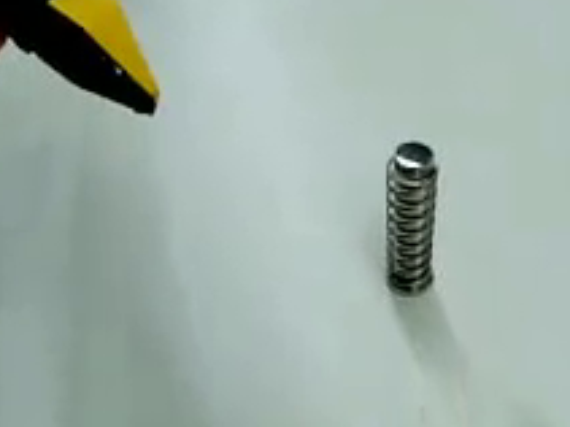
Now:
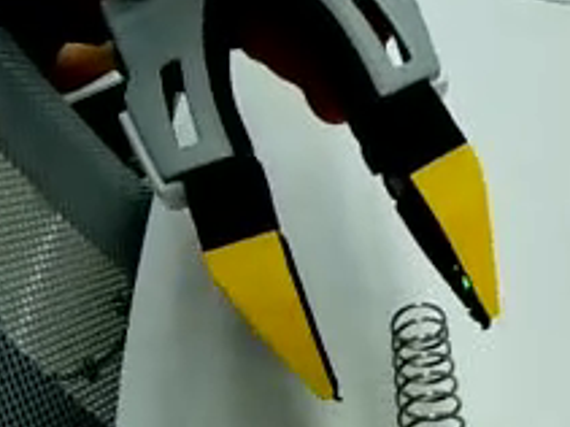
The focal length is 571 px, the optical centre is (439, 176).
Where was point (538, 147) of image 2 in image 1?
[309, 104]
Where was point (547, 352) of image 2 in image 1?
[308, 317]
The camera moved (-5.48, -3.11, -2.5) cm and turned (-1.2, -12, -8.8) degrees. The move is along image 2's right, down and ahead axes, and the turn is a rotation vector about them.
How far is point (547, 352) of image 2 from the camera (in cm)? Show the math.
Match in image 1: (308, 317)
Lens distortion: too large to triangulate
Estimated depth ≈ 22.1 cm
